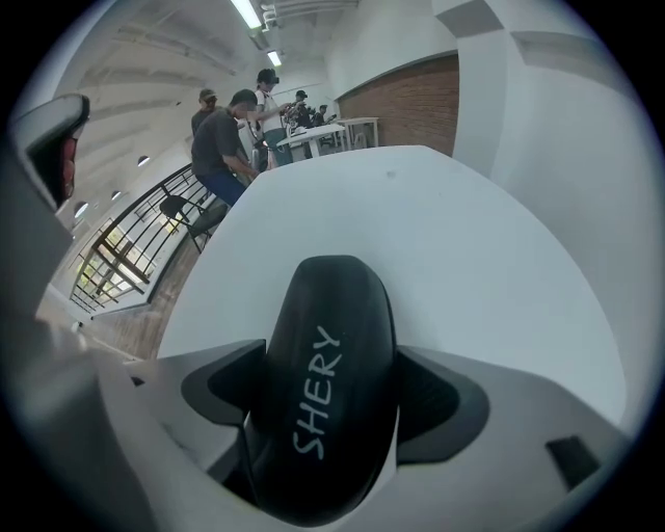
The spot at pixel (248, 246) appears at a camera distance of 21.4 cm.
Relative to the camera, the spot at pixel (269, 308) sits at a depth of 14.7 cm.
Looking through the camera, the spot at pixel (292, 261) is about 18.0 cm away.
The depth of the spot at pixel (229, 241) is 23.5 cm.
